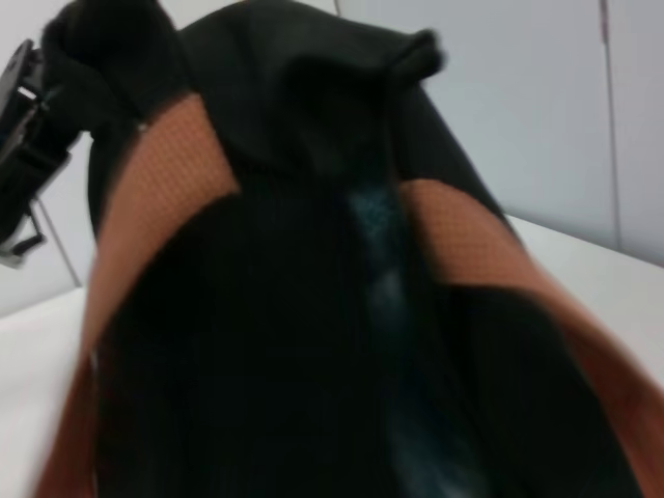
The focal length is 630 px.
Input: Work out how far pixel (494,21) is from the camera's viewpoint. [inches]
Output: Approximately 24.5 in.
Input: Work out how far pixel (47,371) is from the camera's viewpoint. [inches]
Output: Approximately 25.9 in.
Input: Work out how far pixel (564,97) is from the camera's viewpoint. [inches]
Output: Approximately 23.5 in.
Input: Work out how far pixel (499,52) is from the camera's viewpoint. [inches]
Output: Approximately 25.0 in.
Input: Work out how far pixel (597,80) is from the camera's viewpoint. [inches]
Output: Approximately 22.1 in.
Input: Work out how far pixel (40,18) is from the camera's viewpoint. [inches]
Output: Approximately 26.0 in.
